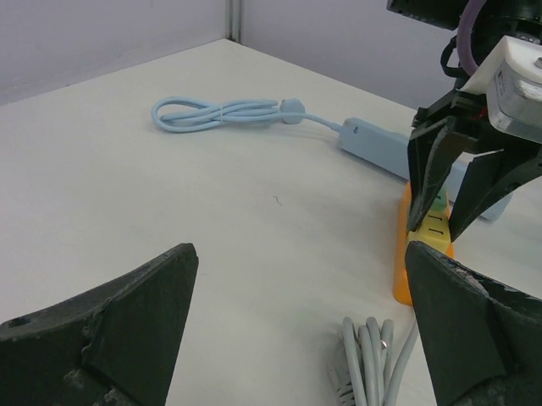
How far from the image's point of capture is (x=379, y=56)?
708 mm

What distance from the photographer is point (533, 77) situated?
173 millimetres

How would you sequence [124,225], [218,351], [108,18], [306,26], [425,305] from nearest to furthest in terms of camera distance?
[425,305], [218,351], [124,225], [108,18], [306,26]

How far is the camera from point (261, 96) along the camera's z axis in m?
0.616

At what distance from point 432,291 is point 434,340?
15 mm

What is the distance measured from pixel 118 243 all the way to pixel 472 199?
1.044ft

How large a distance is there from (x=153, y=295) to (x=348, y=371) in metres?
0.195

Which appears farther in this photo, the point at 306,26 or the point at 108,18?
the point at 306,26

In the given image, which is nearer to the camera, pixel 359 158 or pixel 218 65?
pixel 359 158

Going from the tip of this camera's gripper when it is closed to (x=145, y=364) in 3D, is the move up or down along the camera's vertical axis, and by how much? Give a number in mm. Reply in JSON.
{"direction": "down", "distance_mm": 26}

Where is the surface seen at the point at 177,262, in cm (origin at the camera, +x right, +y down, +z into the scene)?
(-3.2, 2.1, 12.9)

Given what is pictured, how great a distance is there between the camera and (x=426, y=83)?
0.682 m

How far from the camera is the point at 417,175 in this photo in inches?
11.99

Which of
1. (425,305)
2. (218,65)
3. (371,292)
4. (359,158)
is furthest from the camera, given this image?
(218,65)

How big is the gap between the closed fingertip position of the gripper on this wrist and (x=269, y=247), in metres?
0.222

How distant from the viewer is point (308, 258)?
1.183 feet

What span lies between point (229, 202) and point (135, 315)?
316mm

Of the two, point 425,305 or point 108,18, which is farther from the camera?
point 108,18

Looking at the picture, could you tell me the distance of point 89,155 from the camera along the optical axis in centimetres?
45.6

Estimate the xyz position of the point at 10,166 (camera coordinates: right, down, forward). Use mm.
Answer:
(-285, -41, 430)

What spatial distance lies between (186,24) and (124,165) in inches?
17.20

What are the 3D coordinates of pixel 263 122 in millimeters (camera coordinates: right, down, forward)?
(-9, -116, 530)

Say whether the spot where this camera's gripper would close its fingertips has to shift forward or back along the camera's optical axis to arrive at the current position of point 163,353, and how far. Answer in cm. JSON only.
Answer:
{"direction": "back", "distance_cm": 3.3}

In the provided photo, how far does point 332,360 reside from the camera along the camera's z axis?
0.284 metres

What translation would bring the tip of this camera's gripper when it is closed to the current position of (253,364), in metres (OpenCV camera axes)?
(-0.025, 0.103, 0.131)

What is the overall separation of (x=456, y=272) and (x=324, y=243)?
27.8 cm

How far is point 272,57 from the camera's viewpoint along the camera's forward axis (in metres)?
0.748
